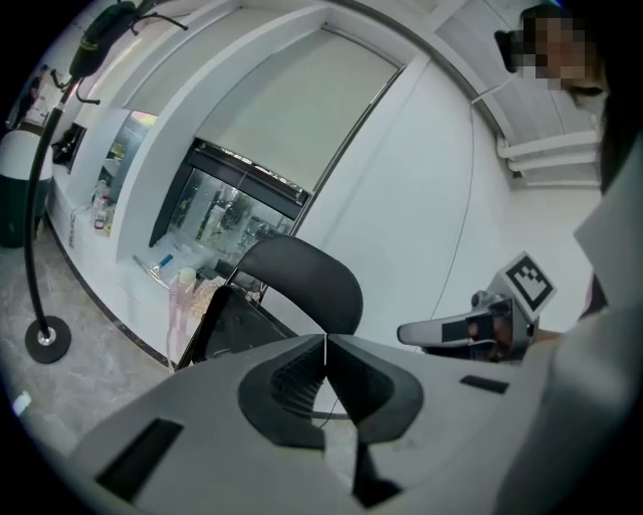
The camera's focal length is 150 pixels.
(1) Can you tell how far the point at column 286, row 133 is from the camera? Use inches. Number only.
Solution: 24.2
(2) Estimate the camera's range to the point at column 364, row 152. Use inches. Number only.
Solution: 20.9
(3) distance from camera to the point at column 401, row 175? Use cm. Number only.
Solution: 58.3
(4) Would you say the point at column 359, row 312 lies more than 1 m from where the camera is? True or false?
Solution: false
